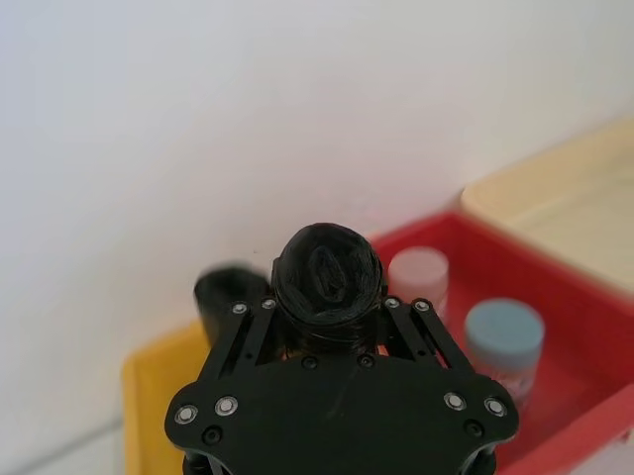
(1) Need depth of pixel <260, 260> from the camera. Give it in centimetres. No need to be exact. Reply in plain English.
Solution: The depth of pixel <260, 260> is 36 centimeters.
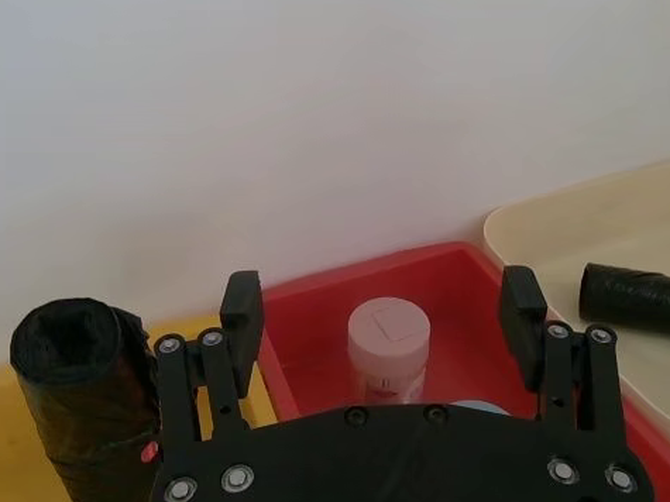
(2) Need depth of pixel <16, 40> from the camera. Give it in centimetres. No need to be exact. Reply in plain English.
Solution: The depth of pixel <16, 40> is 25 centimeters.
